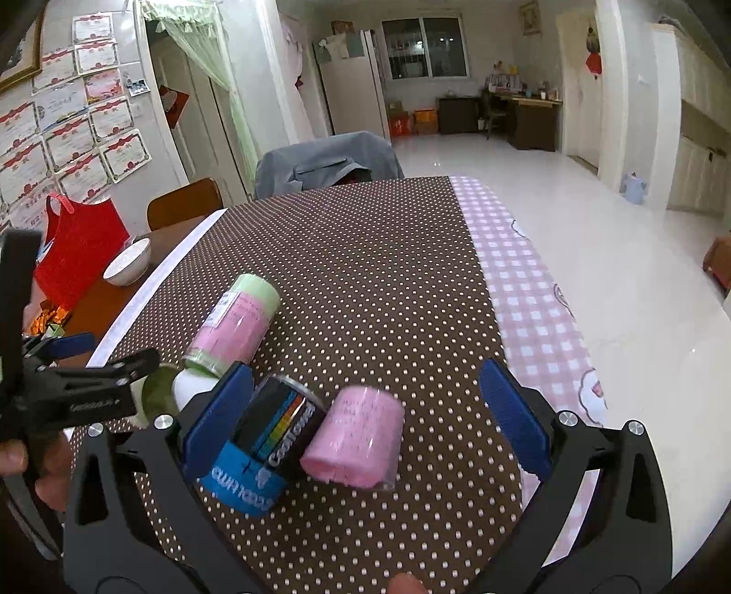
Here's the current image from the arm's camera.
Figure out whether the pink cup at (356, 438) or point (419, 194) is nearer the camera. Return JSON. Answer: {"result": "pink cup at (356, 438)"}
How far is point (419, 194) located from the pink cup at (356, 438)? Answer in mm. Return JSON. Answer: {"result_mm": 493}
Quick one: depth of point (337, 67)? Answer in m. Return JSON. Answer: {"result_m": 2.760}
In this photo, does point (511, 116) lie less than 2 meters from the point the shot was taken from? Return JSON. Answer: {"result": false}
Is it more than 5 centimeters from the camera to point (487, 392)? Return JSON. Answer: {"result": true}
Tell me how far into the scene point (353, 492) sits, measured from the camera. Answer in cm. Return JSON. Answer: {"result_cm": 17.6}
